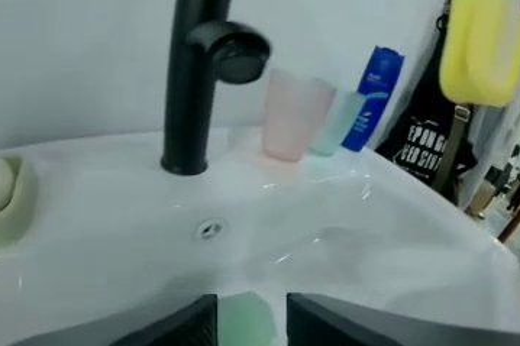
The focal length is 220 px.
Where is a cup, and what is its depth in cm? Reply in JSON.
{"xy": [299, 103], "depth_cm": 22.5}
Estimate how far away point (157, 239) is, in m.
0.157
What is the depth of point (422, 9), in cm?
35.5
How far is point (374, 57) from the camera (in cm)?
29.2
